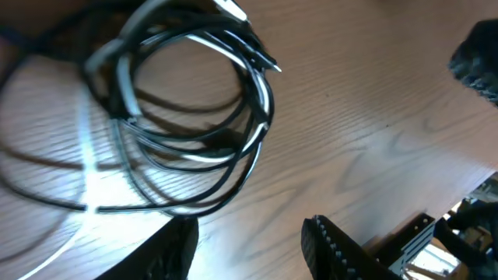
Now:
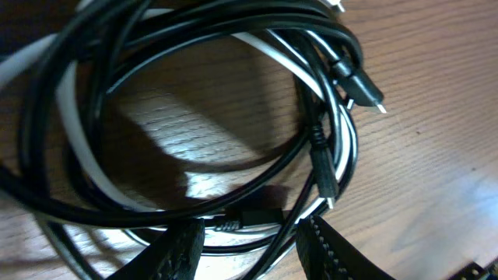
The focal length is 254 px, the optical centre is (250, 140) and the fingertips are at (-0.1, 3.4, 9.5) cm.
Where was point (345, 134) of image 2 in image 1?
[263, 86]
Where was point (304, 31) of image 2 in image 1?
[224, 31]
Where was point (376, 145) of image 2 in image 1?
[296, 104]
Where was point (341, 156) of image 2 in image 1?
[264, 99]
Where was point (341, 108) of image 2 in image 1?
[256, 71]
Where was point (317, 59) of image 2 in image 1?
[237, 46]
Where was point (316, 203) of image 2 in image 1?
[258, 129]
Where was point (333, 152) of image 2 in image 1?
[259, 97]
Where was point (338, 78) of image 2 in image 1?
[251, 55]
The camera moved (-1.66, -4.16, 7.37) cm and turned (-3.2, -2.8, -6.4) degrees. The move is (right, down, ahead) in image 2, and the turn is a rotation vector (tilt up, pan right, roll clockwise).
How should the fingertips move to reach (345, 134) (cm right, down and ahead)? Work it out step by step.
Same point in image 1: (263, 86)
Lens distortion: small
Corrected for the turn = (263, 86) rotated by (3.2, 2.8, 6.4) degrees = (283, 73)
Disparity in x = 283 − 345 = -62 px
Pixels from centre = 283 − 250 = 33 px
Depth = (focal length × move right − pixels from centre × move ahead) / disparity = (254 × (-1.66) − 33 × 7.37) / (-62) = (-421.64 − 243.21) / (-62) = -664.85 / (-62) = 10.7 cm
Right of the camera = (x − centre x) × depth / focal length = (345 − 250) × 10.7 / 254 = 4.0 cm
Down from the camera = (y − centre y) × depth / focal length = (134 − 140) × 10.7 / 254 = -0.3 cm
Offset = (right, down, depth) − fingertips = (4.0, -0.3, 10.7) − (-0.1, 3.4, 9.5) = (4.1, -3.7, 1.2) cm
Is that point where the fingertips would close? no
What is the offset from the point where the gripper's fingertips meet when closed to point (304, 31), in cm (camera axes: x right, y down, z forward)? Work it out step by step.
Same point in image 1: (224, 31)
Lens distortion: small
Corrected for the turn = (224, 31) rotated by (3.2, 2.8, 6.4) degrees = (249, 13)
Disparity in x = 249 − 304 = -55 px
Pixels from centre = 249 − 250 = -1 px
Depth = (focal length × move right − pixels from centre × move ahead) / disparity = (254 × (-1.66) − (-1) × 7.37) / (-55) = (-421.64 − (-7.37)) / (-55) = -414.27 / (-55) = 7.5 cm
Right of the camera = (x − centre x) × depth / focal length = (304 − 250) × 7.5 / 254 = 1.6 cm
Down from the camera = (y − centre y) × depth / focal length = (31 − 140) × 7.5 / 254 = -3.2 cm
Offset = (right, down, depth) − fingertips = (1.6, -3.2, 7.5) − (-0.1, 3.4, 9.5) = (1.7, -6.6, -2.0) cm
Is that point where the fingertips would close? no
